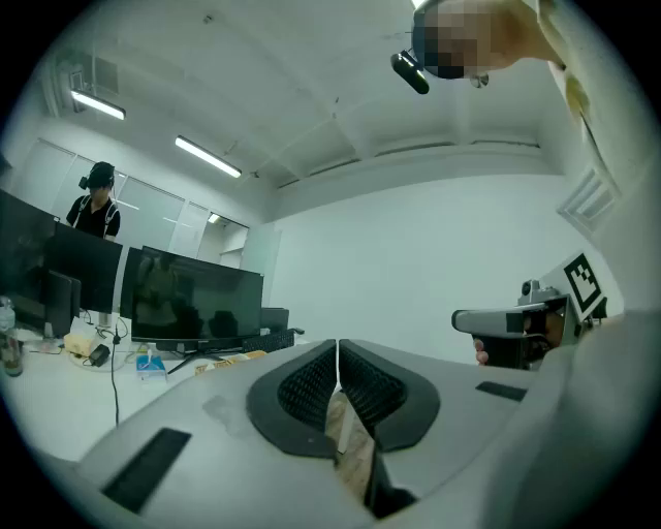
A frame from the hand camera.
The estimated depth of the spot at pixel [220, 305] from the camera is 62.2cm.
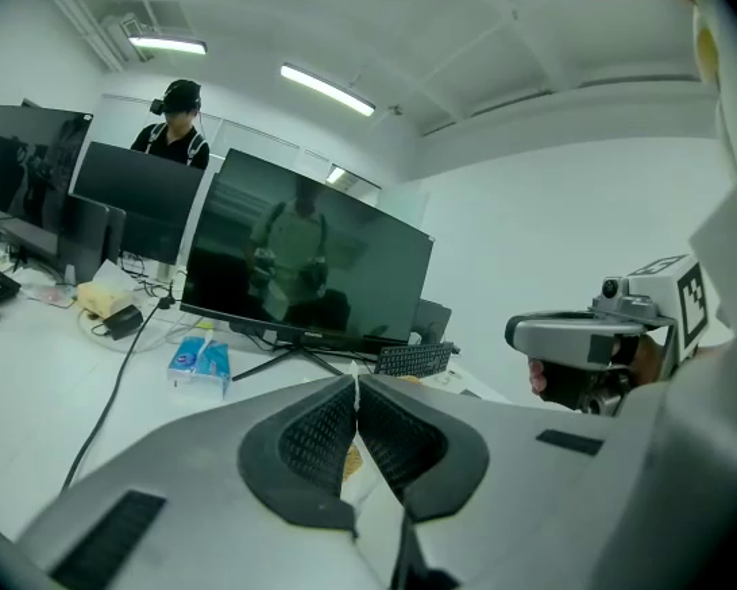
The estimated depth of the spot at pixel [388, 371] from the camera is 55.6cm.
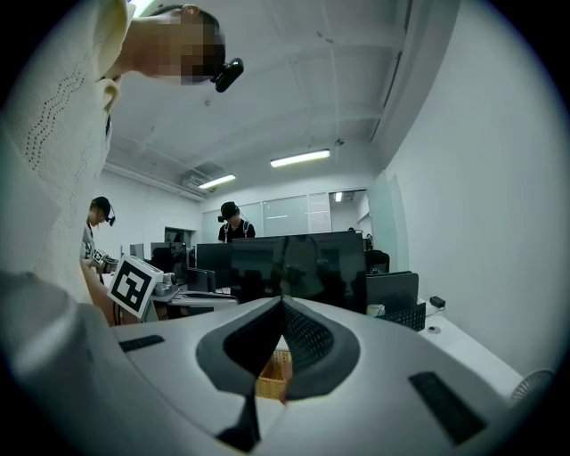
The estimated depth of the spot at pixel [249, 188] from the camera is 356.5cm.
